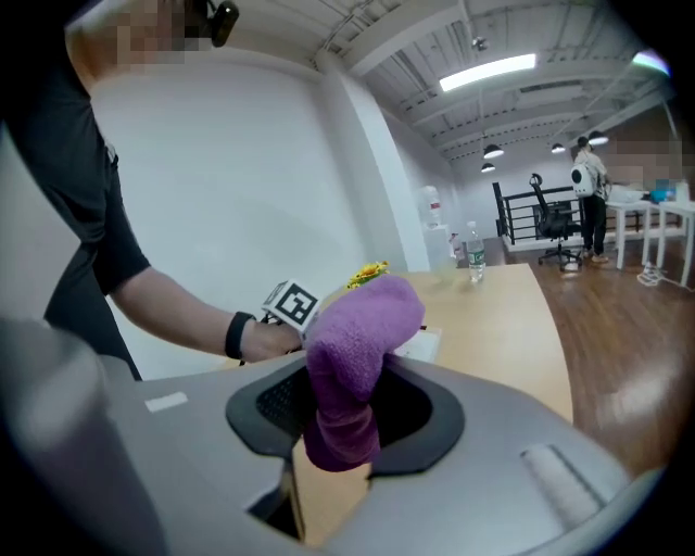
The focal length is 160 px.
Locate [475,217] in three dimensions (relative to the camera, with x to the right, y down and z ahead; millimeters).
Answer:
(4051, -1803, 4346)

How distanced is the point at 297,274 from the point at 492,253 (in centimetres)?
360.0

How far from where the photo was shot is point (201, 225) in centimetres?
57.2

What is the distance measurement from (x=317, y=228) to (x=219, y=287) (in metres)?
0.65

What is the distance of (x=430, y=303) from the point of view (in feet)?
1.82

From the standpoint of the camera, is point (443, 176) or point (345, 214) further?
point (443, 176)

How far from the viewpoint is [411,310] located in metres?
0.10

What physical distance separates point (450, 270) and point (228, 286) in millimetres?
968

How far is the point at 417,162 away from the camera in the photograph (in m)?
2.69

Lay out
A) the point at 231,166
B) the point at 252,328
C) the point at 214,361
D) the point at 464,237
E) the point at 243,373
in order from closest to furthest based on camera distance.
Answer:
the point at 243,373, the point at 252,328, the point at 214,361, the point at 231,166, the point at 464,237

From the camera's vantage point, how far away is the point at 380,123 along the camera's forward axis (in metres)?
1.24

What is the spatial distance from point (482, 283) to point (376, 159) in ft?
3.69

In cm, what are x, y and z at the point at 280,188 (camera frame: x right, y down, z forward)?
(-39.3, -49.7, 85.0)

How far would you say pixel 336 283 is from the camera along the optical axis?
3.570 feet

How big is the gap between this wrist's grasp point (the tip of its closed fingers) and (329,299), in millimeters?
862

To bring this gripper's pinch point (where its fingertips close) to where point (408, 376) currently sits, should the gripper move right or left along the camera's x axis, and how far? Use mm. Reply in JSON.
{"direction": "right", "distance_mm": 36}

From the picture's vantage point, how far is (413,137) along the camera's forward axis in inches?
108.52

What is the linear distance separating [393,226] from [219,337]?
49.31 inches

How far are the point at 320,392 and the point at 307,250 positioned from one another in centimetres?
93.1

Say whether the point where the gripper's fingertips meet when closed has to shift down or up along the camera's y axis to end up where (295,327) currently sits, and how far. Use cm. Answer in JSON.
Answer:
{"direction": "down", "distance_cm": 2.8}

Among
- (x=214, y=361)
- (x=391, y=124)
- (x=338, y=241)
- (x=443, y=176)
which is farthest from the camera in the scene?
(x=443, y=176)

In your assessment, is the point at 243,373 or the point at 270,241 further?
the point at 270,241

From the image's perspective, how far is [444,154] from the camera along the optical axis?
13.828 ft

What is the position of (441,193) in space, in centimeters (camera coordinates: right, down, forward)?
(225.2, -194.7, 344.4)

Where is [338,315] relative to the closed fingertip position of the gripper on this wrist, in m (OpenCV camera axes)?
(0.001, -0.030, -0.016)

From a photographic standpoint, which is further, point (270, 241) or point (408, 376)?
point (270, 241)

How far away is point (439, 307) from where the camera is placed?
50.8 centimetres
